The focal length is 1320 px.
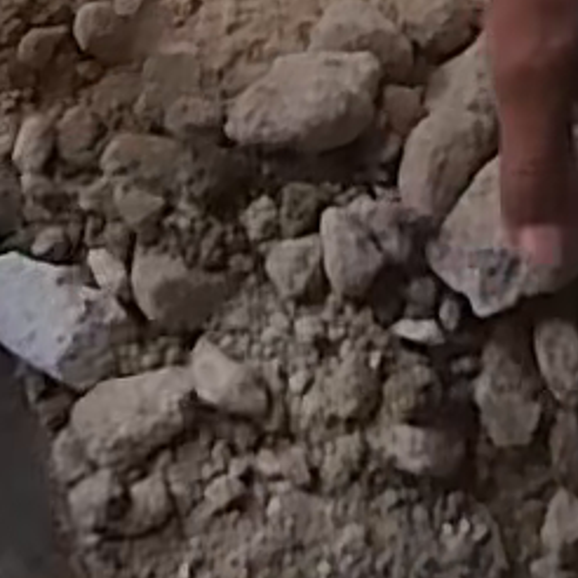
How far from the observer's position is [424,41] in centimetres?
46.8

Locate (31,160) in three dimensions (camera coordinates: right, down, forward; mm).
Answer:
(-90, -45, 463)

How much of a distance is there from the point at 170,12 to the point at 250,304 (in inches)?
4.65

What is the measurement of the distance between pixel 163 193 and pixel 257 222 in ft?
0.116

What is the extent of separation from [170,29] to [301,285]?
0.116 meters

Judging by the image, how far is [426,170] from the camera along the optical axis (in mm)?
424

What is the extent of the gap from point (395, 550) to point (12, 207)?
0.175 metres

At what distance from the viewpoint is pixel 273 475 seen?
44.5cm

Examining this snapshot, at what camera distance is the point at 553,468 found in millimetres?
446

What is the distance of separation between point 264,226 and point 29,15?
12.4 cm

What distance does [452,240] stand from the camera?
0.418 metres

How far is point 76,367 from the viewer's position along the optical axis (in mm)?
443

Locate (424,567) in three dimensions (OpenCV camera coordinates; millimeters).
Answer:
(44, 89, 437)

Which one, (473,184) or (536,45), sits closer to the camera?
(536,45)

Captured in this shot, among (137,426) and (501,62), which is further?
(137,426)

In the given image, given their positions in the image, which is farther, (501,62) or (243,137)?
(243,137)

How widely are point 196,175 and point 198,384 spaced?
2.69 inches

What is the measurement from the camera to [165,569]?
1.438 ft

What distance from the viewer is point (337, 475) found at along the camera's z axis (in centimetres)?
43.9

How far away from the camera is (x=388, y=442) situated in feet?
1.420

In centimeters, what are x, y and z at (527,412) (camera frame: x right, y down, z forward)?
(7.9, 4.0, 44.1)
